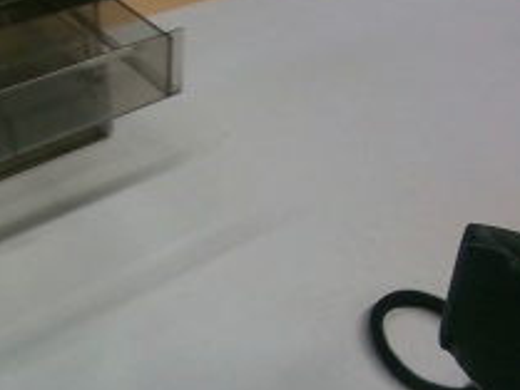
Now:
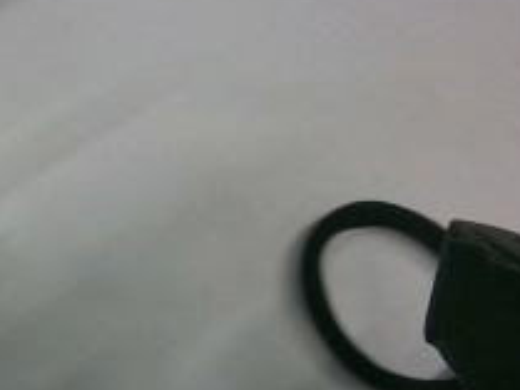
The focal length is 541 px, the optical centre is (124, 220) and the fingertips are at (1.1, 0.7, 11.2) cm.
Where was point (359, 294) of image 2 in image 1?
[409, 344]
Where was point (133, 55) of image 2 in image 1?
[258, 199]
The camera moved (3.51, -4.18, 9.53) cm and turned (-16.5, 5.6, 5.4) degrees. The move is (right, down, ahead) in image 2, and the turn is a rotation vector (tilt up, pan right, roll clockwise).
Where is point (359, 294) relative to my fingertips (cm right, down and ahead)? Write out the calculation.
In image 1: (409, 344)
Lens distortion: small
Without the rotation = (409, 344) rotated by (16.5, -5.6, -5.4) degrees = (343, 161)
Parallax in y = 161 − 294 = -133 px
Pixels from centre = 161 − 220 = -59 px
Depth = (focal length × move down − pixels from centre × move ahead) / parallax = (541 × (-4.18) − (-59) × 9.53) / (-133) = (-2261.38 − (-562.27)) / (-133) = -1699.11 / (-133) = 12.8 cm
Right of the camera = (x − centre x) × depth / focal length = (359 − 124) × 12.8 / 541 = 5.6 cm
Down from the camera = (y − centre y) × depth / focal length = (294 − 220) × 12.8 / 541 = 1.8 cm
From the fingertips = (right, down, depth) − fingertips = (5.6, 1.8, 12.8) − (1.1, 0.7, 11.2) = (4.5, 1.1, 1.6) cm
Is that point where the fingertips would close? maybe
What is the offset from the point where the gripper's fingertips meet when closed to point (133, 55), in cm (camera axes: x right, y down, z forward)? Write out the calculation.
In image 1: (258, 199)
Lens distortion: small
Without the rotation = (258, 199) rotated by (16.5, -5.6, -5.4) degrees = (199, 28)
Parallax in x = 199 − 133 = 66 px
Pixels from centre = 199 − 124 = 75 px
Depth = (focal length × move right − pixels from centre × move ahead) / parallax = (541 × 3.51 − 75 × 9.53) / 66 = (1898.91 − 714.75) / 66 = 1184.16 / 66 = 17.9 cm
Right of the camera = (x − centre x) × depth / focal length = (133 − 124) × 17.9 / 541 = 0.3 cm
Down from the camera = (y − centre y) × depth / focal length = (55 − 220) × 17.9 / 541 = -5.5 cm
From the fingertips = (right, down, depth) − fingertips = (0.3, -5.5, 17.9) − (1.1, 0.7, 11.2) = (-0.8, -6.2, 6.7) cm
Is that point where the fingertips would close? no
